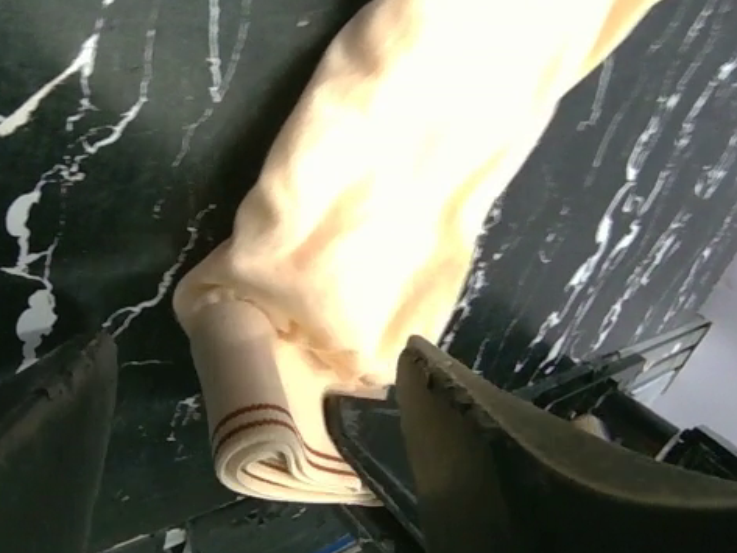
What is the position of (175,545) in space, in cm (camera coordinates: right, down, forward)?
(-6.8, 9.4, 22.9)

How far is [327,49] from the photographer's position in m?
0.151

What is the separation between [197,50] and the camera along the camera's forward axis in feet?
0.430

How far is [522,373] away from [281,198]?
0.286 m

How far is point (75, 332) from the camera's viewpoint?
145 millimetres

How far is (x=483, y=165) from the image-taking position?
0.197 meters

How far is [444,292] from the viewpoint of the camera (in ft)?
0.687

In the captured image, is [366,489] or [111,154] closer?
[111,154]

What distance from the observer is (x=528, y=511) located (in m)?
0.079

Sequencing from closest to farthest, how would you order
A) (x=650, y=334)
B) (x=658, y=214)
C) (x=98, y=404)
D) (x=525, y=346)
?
(x=98, y=404)
(x=525, y=346)
(x=658, y=214)
(x=650, y=334)

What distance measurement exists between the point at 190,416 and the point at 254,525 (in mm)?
91

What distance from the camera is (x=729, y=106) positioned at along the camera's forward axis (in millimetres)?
423

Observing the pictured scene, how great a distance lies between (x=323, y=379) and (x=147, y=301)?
5.4 cm

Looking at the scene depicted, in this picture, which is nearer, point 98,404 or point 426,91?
point 98,404

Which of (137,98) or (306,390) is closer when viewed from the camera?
(137,98)

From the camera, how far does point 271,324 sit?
0.549 feet

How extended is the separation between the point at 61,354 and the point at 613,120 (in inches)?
10.22

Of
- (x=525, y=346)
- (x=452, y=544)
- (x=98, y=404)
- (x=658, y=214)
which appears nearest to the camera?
(x=452, y=544)

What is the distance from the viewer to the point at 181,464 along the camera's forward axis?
20.4cm

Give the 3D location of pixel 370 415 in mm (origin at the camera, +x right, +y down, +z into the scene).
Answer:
(0, 40, 196)

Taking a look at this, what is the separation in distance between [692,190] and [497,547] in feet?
1.402

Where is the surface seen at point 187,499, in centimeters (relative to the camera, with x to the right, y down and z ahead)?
(-6.0, 7.4, 21.7)

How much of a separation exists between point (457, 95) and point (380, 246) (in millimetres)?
43
